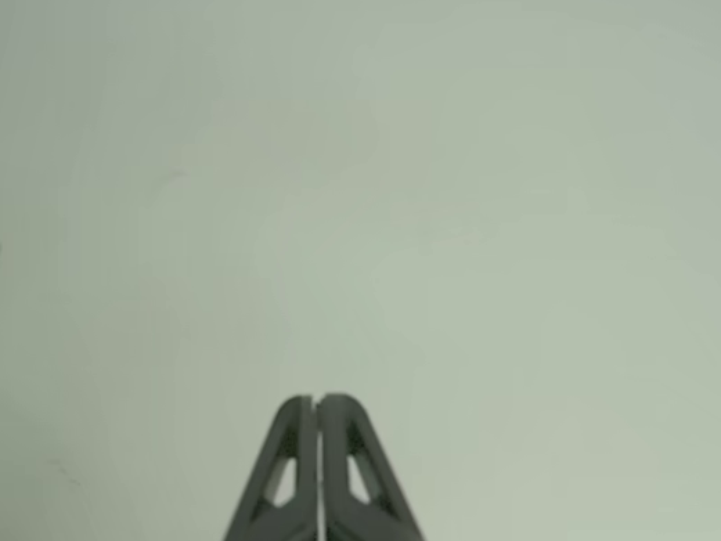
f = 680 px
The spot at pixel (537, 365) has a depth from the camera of 73.5 cm.
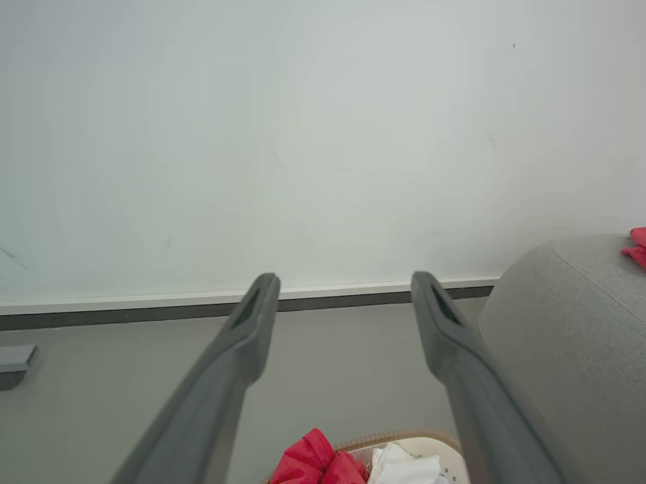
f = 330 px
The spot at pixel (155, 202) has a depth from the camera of 60.2 cm.
